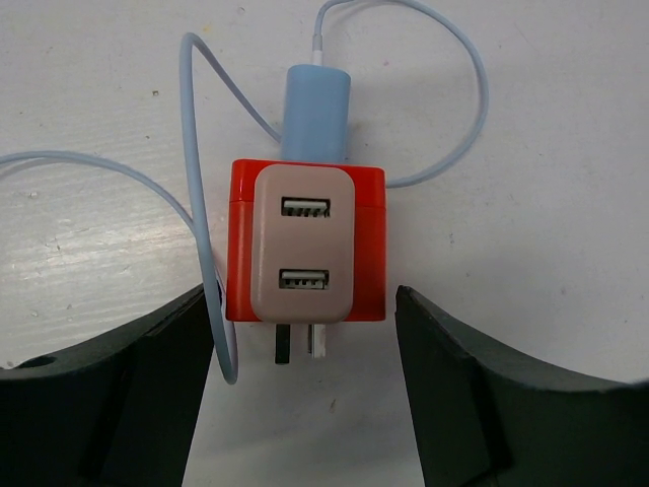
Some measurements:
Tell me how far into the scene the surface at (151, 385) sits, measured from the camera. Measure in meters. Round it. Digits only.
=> 0.09
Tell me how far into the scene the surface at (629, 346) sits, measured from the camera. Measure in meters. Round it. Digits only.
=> 0.23
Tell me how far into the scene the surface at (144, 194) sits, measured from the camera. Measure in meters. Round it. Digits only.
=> 0.19
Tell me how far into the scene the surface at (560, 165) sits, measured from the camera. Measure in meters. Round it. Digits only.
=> 0.23
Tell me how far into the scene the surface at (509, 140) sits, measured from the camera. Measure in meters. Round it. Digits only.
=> 0.23
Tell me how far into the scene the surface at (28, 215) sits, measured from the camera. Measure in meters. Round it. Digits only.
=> 0.18
